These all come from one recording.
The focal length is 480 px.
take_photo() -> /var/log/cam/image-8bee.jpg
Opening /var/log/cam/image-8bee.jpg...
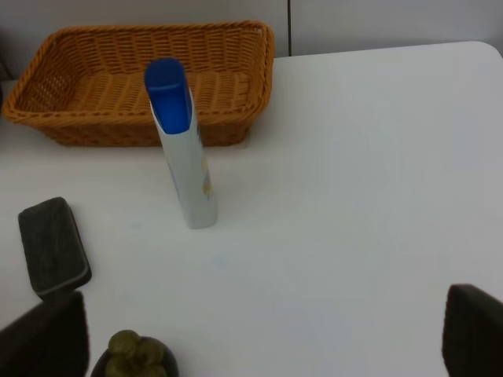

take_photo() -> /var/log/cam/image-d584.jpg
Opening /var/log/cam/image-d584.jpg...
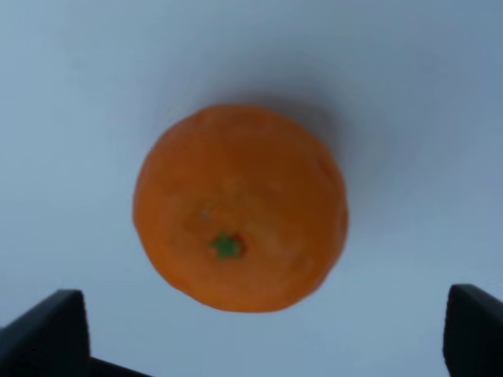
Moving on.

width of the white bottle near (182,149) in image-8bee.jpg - 32mm
